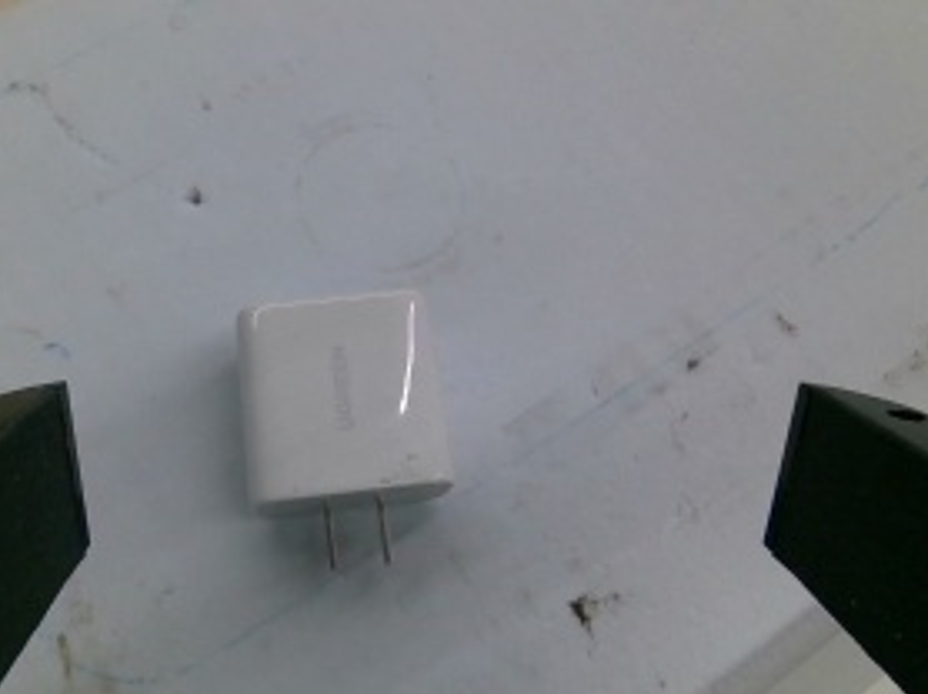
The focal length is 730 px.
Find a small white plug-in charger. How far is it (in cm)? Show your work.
Pixel: (342, 408)
Edge pixels: (248, 441), (441, 422)
Size in the image = √((441 − 248)² + (441 − 422)²) = 194 px
True size ≈ 4.4 cm
Distance from the camera = focal length × true size / size in the image = 730 × 4.4 / 194 = 16.6 cm
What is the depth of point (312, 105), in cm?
22.4
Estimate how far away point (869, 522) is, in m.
0.084
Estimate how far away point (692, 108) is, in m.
0.229
